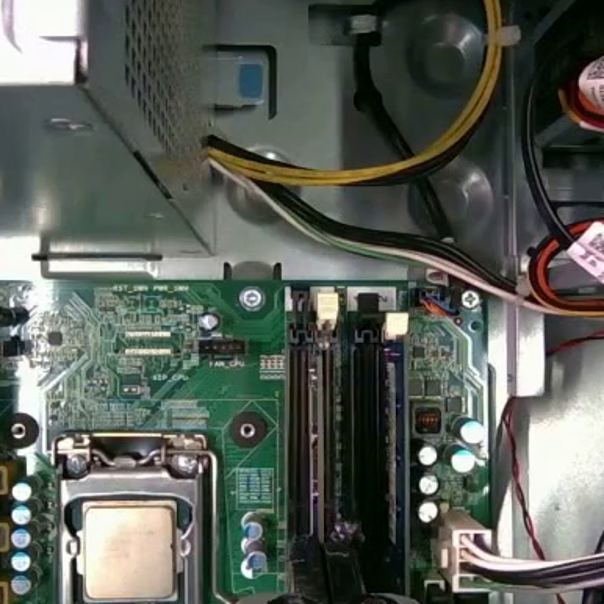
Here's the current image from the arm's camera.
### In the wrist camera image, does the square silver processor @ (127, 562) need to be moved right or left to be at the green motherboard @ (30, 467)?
Left.

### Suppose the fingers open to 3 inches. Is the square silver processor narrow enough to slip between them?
Yes.

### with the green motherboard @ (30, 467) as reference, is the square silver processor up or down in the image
Down.

